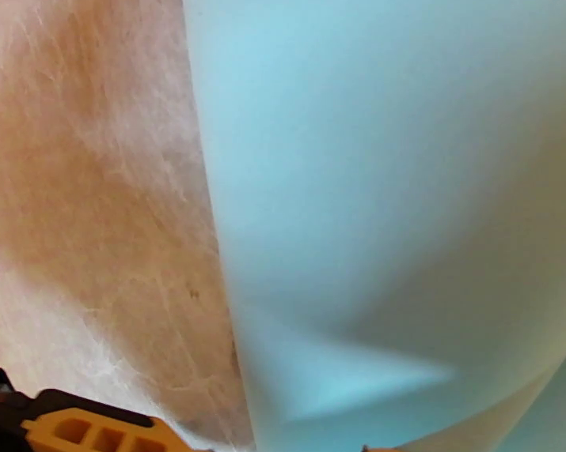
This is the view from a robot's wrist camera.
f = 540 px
What is the depth value of the point at column 70, row 437, in millimetres? Leave out the unit.
139
What distance is the point at column 385, row 388 from the camera at, in millimetres? Leave out the unit.
110
The point at column 560, row 96 is how far from the camera, in millimetres? Leave out the unit.
71
Please report the distance between the lens and the point at column 189, row 439. I need it in millimetres. Leave out the unit.
189
